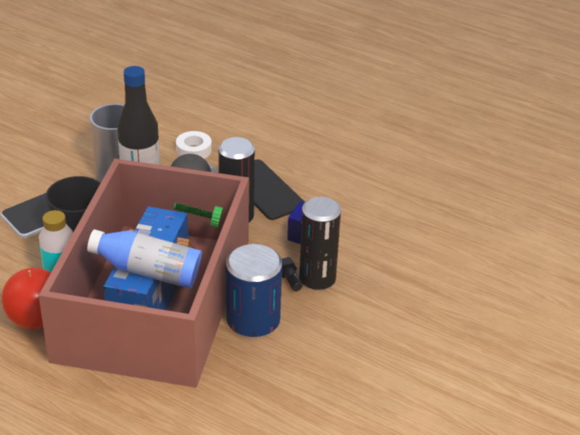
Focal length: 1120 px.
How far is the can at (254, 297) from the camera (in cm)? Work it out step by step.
Real span ≈ 12.6 cm
Endpoints: (254, 244), (254, 337)
Span in the image = 337 − 244 = 93 px
Depth = focal length × real span ÷ span in the image = 1120 × 12.6 ÷ 93 = 151.7 cm
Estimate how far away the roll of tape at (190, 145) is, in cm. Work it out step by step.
Real span ≈ 5.7 cm
Endpoints: (176, 145), (211, 145)
Span in the image = 211 − 176 = 35 px
Depth = focal length × real span ÷ span in the image = 1120 × 5.7 ÷ 35 = 182.4 cm
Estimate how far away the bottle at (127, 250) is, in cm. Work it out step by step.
Real span ≈ 14.6 cm
Endpoints: (89, 240), (197, 270)
Span in the image = √((197 − 89)² + (270 − 240)²) = 112 px
Depth = focal length × real span ÷ span in the image = 1120 × 14.6 ÷ 112 = 146.0 cm
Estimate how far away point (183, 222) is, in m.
1.560
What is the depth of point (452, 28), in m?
2.201
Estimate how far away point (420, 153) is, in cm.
186.7
